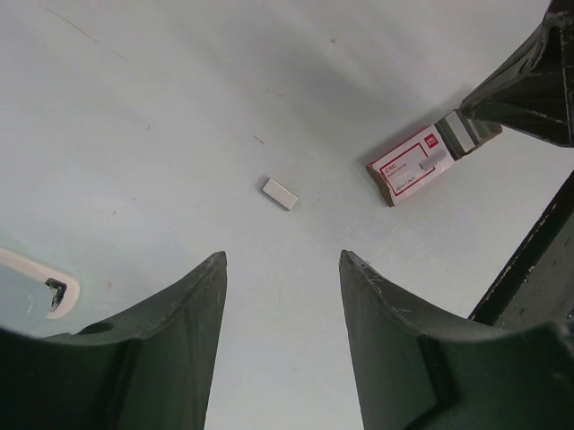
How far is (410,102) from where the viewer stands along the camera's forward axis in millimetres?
305

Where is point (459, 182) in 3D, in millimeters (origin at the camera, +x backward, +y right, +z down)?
(-313, 152, -32)

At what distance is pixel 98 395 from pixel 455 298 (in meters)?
0.313

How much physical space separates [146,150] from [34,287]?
0.369ft

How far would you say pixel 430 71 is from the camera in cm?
31.2

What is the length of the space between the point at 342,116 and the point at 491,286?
203mm

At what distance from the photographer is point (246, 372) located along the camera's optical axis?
0.265m

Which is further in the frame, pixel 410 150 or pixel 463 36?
pixel 463 36

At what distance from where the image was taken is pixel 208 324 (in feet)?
0.367

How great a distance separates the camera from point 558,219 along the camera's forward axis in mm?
326

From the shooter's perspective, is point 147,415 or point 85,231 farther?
point 85,231

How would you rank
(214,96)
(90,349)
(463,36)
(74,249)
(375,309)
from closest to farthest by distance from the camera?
(90,349) → (375,309) → (74,249) → (214,96) → (463,36)

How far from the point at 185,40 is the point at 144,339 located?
0.255 m

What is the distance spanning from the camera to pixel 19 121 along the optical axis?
0.765ft

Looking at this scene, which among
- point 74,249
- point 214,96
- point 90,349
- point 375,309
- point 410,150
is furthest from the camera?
point 410,150

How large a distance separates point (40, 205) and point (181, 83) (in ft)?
0.425

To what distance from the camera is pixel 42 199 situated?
0.773 feet

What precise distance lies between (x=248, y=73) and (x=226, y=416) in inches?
10.34

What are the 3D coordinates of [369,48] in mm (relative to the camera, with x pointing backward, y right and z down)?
(-299, 69, -145)

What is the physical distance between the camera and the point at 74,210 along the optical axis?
9.47 inches

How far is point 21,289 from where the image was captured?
19.6 centimetres

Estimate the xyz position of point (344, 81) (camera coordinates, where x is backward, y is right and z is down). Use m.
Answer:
(-0.292, 0.046, -0.114)

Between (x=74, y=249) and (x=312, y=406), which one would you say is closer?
(x=74, y=249)
